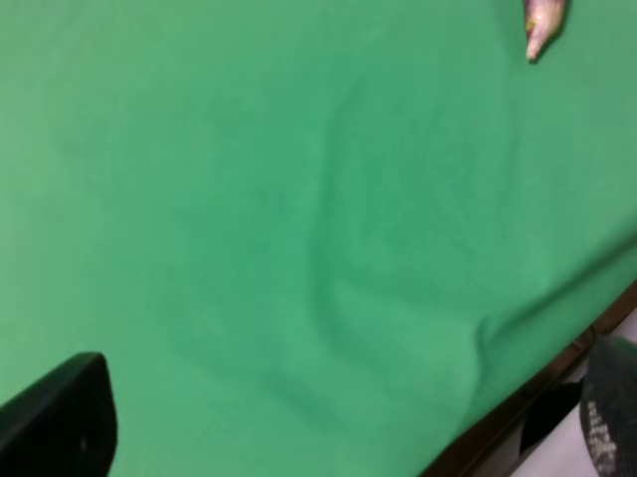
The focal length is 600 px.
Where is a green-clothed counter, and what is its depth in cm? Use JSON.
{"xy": [250, 199], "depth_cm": 40.8}
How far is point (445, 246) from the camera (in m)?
0.390
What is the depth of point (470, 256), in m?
0.386
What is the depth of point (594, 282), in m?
0.378
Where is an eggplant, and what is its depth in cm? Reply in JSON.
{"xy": [542, 24], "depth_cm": 42.1}
